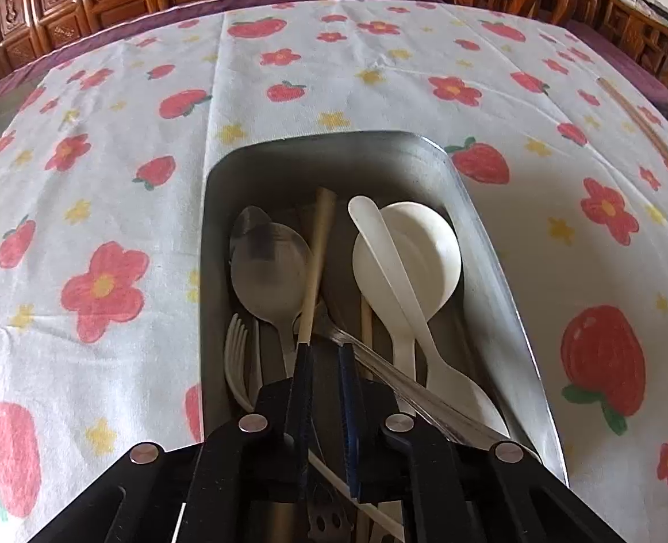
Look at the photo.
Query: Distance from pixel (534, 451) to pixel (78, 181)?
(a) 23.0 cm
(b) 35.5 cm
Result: (b) 35.5 cm
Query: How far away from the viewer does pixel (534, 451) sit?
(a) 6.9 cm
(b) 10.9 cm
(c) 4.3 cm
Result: (b) 10.9 cm
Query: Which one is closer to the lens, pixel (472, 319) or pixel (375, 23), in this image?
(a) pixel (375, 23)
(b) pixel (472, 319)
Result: (b) pixel (472, 319)
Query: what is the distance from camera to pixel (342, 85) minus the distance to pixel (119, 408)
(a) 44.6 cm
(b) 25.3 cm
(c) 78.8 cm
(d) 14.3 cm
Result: (d) 14.3 cm
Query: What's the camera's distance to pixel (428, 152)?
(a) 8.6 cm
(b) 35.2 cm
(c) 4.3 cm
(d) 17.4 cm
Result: (d) 17.4 cm
